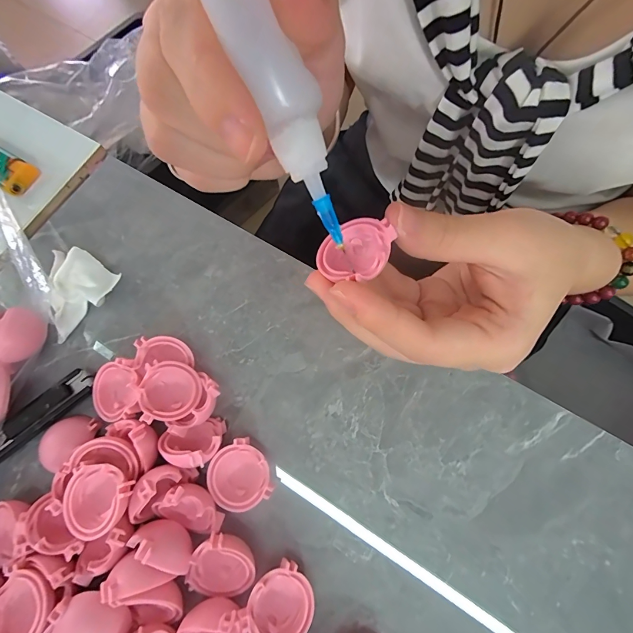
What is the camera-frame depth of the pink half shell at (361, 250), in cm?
14.1
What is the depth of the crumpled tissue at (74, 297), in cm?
20.1
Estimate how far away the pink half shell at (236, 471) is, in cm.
17.4
